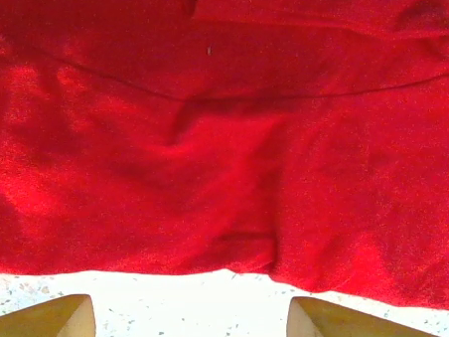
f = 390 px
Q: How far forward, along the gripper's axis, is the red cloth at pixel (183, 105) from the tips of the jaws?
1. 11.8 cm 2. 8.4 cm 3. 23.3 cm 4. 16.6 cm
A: 2. 8.4 cm
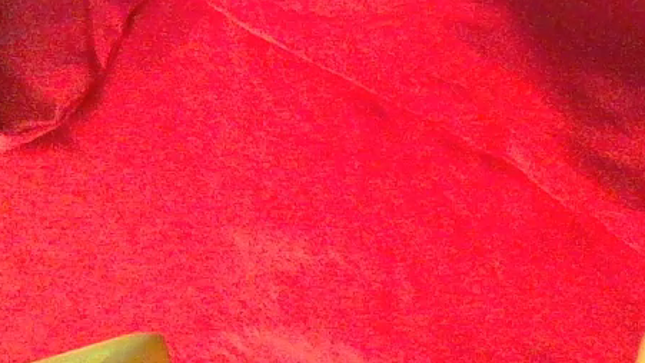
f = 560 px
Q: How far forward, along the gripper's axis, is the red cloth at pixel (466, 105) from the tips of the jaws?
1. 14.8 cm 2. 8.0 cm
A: 2. 8.0 cm
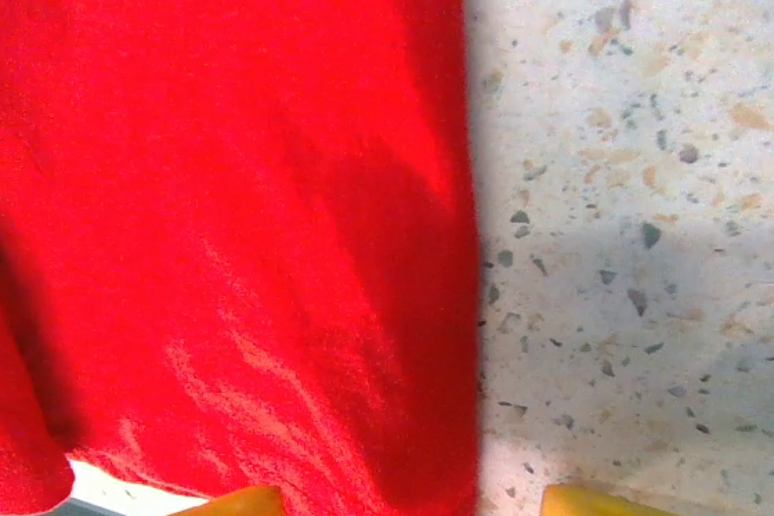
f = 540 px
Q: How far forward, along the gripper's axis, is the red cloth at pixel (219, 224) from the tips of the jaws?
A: 2.8 cm.
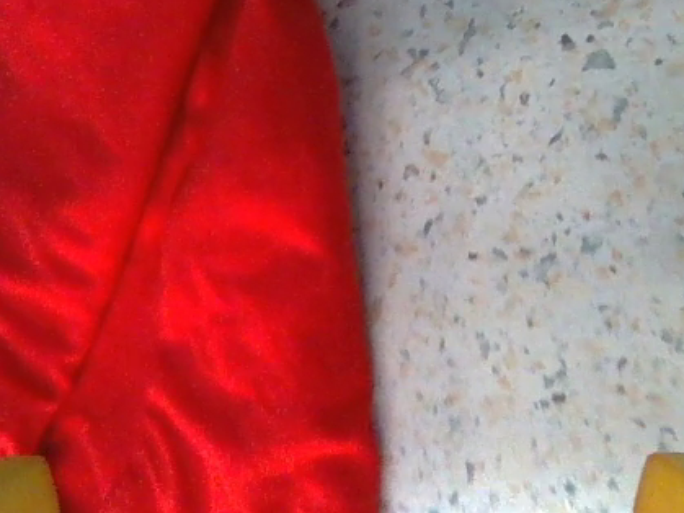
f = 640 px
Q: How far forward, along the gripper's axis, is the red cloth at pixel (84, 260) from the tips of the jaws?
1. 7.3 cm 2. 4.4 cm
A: 1. 7.3 cm
